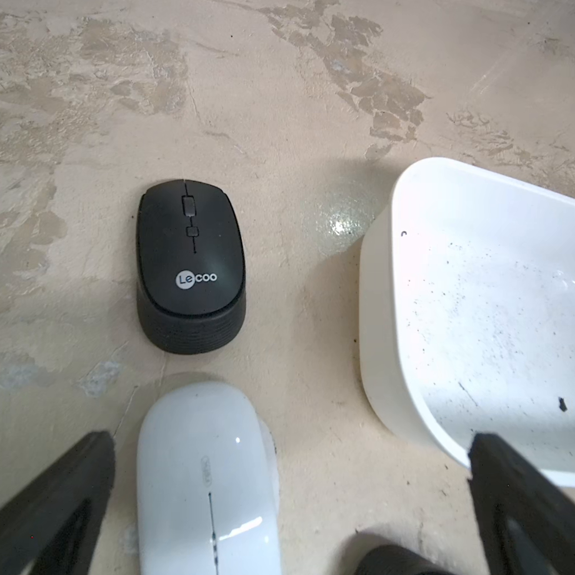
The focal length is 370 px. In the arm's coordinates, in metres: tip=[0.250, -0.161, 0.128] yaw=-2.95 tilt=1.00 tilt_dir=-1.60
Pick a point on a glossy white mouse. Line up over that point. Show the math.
Glossy white mouse: pixel (207, 481)
Where the gripper would land: (237, 453)
Gap right in the picture ~ -0.012 m
Gap up in the picture ~ -0.010 m
Picture right, in the arm's axes = (cos(yaw), sin(yaw)) = (cos(-2.95), sin(-2.95)) = (-0.982, -0.190)
Picture up, in the arm's axes = (-sin(yaw), cos(yaw)) = (0.190, -0.982)
Move = gap right * picture right + gap up * picture up = -0.012 * (-0.982, -0.190) + (-0.010) * (0.190, -0.982) = (0.010, 0.012) m
Goal = tip + move = (0.250, -0.161) + (0.010, 0.012) = (0.260, -0.149) m
Distance to move = sqrt(0.010**2 + 0.012**2) = 0.016 m
Already lined up (within 0.02 m)? 0.016 < 0.02, so yes
